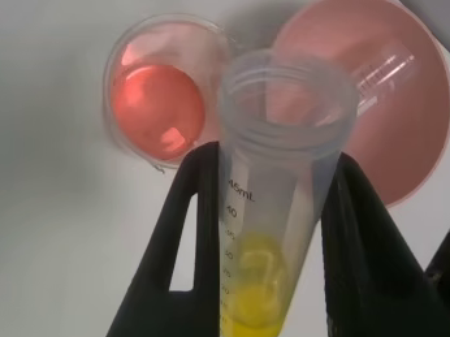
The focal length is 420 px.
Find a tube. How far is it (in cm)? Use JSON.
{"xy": [389, 68], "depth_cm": 32.4}
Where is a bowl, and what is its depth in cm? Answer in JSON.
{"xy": [407, 135], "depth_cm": 32.8}
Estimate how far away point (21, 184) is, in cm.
29.2
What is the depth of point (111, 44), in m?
0.306
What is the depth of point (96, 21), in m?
0.302
